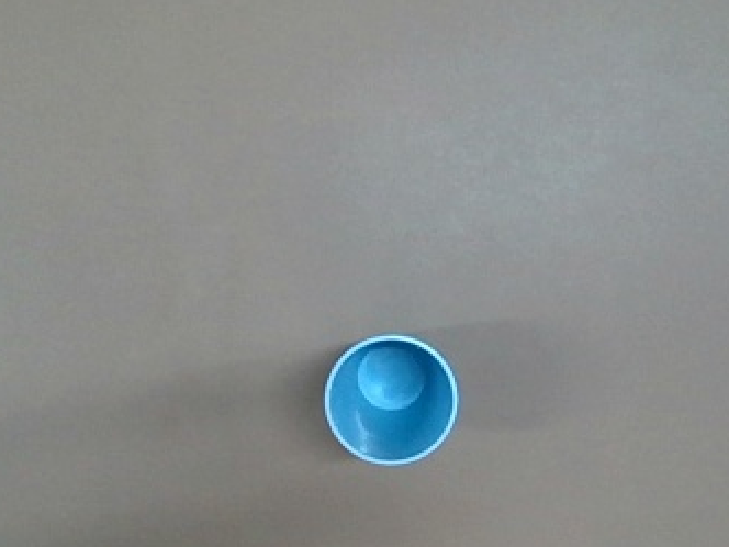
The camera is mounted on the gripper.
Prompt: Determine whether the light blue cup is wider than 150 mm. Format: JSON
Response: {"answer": false}

